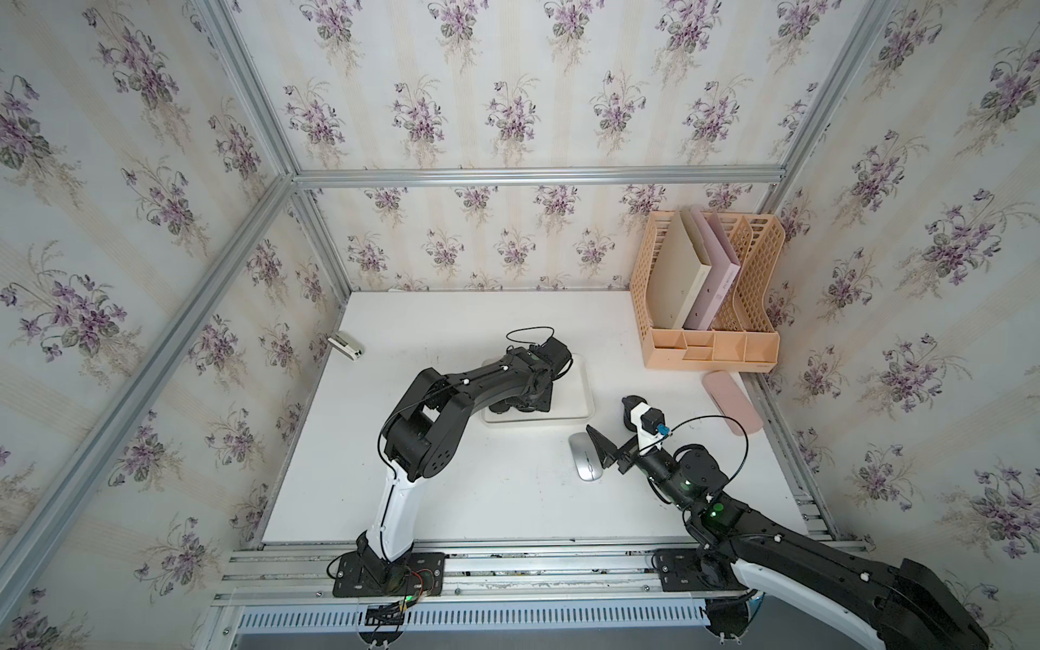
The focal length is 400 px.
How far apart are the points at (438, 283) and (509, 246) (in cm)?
25.8
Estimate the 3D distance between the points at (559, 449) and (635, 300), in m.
0.53
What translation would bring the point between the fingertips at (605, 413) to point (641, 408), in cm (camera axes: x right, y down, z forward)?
3.8, -2.9, -10.3
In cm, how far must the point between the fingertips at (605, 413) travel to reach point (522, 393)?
18.1
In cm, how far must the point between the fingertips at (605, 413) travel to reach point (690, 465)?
19.2
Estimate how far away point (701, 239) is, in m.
0.92
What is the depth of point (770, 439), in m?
0.93
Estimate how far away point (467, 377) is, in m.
0.60
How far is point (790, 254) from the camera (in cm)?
99.7
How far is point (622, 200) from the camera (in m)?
1.06
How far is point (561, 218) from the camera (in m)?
1.10
